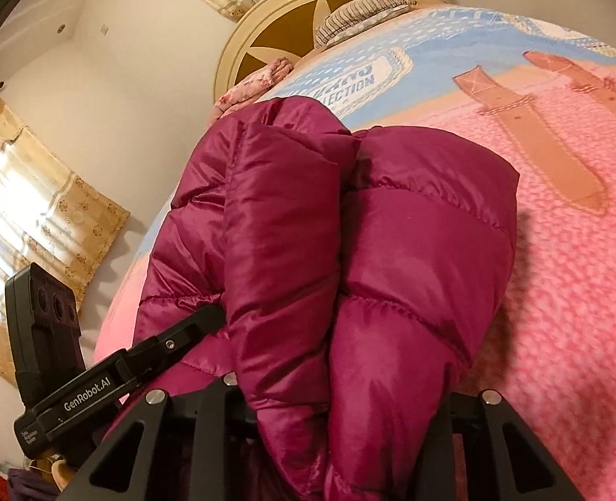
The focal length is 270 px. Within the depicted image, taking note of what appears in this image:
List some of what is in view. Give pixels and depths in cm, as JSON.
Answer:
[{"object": "jacket", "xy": [405, 243], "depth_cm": 8.1}, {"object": "cream headboard", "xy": [249, 35], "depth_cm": 126.5}]

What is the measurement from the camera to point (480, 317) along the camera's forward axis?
0.07 metres

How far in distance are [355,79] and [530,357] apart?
1.758 feet

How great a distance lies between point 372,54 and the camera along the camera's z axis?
20.47 inches

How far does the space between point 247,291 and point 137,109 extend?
2384 mm

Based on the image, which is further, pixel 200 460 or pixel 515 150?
pixel 515 150

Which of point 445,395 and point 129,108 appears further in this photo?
point 129,108

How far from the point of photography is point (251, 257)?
76mm

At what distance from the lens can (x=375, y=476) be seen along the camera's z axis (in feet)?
0.17

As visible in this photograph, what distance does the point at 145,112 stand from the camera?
1671mm

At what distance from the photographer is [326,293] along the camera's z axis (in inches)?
3.24

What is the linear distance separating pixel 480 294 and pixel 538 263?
0.06 meters

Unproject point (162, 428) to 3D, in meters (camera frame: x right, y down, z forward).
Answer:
(-0.042, 0.050, 0.054)

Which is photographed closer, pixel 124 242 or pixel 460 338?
pixel 460 338

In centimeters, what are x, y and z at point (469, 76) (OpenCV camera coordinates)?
(19.1, -21.4, 22.5)

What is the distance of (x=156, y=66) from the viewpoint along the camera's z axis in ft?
4.69

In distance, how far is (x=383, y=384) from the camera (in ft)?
0.20

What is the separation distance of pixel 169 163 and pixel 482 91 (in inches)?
85.26
